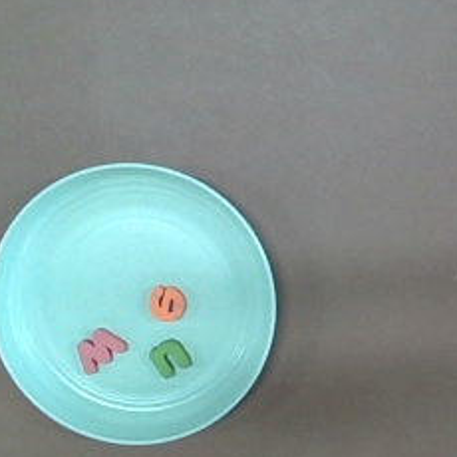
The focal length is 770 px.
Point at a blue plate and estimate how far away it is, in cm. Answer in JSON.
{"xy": [132, 287], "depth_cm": 54.9}
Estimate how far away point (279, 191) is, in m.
0.543
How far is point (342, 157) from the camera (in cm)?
54.0
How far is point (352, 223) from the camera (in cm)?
54.6
